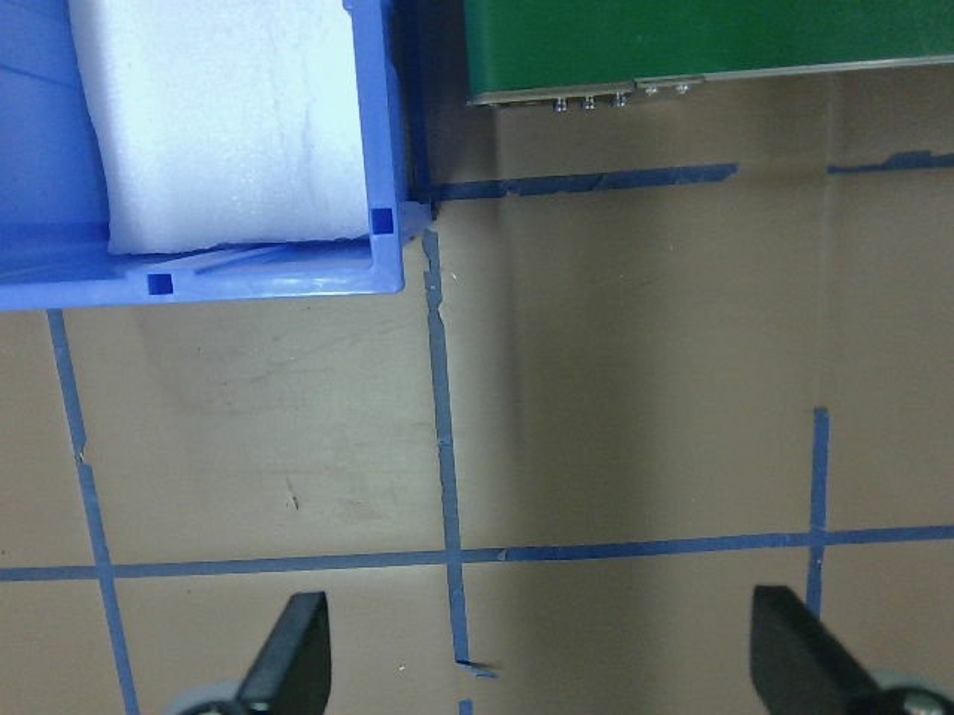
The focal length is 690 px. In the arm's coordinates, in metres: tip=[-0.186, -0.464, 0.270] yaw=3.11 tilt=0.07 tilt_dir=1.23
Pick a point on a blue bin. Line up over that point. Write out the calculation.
Blue bin: at (48, 103)
Where the gripper would land: (512, 373)
Offset right in the image ≈ -0.236 m
Offset up in the image ≈ 0.157 m
Image right, in the arm's axes = (cos(yaw), sin(yaw)) = (cos(3.11), sin(3.11)) = (-1.000, 0.032)
Image up, in the arm's axes = (-sin(yaw), cos(yaw)) = (-0.032, -1.000)
Move = offset right × image right + offset up × image up = -0.236 × (-1.000, 0.032) + 0.157 × (-0.032, -1.000) = (0.231, -0.165) m
Goal = tip + move = (-0.186, -0.464) + (0.231, -0.165) = (0.045, -0.629) m
Distance to move = √(0.231² + (-0.165)²) = 0.284 m
Lined up already (within 0.02 m)? 0.284 ≥ 0.02, so no
